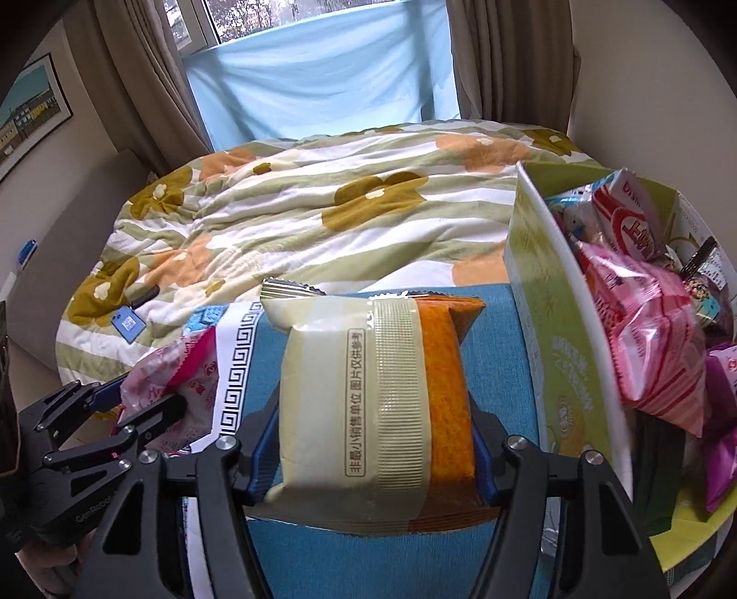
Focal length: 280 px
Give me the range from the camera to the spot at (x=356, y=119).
106.0 cm
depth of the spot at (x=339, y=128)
108.6 cm
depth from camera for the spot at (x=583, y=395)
11.1 cm
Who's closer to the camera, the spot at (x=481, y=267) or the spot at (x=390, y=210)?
The spot at (x=481, y=267)
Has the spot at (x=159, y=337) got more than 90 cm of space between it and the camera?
No
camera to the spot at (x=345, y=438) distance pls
7.0 cm
